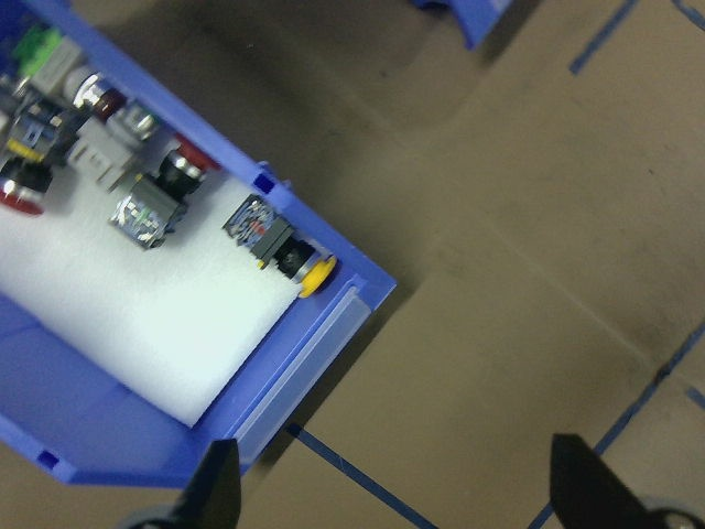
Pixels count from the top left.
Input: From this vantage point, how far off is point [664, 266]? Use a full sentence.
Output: The z-distance from the camera to point [664, 266] is 0.441 m.
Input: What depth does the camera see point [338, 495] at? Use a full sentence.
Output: Point [338, 495] is at a depth of 0.438 m.
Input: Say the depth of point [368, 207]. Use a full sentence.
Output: Point [368, 207] is at a depth of 0.421 m.
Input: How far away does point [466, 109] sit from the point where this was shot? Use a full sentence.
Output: From where the picture was taken, point [466, 109] is about 0.420 m away.
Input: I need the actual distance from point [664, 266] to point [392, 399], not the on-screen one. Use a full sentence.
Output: The real-world distance between point [664, 266] and point [392, 399] is approximately 0.262 m.
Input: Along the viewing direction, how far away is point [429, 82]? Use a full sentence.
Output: The distance between the camera and point [429, 82] comes out to 0.416 m.
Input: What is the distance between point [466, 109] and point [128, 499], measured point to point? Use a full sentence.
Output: Measured in 3D, the distance from point [466, 109] to point [128, 499] is 0.425 m.
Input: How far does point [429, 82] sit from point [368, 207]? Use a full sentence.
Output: The direct distance between point [368, 207] and point [429, 82] works out to 0.114 m.
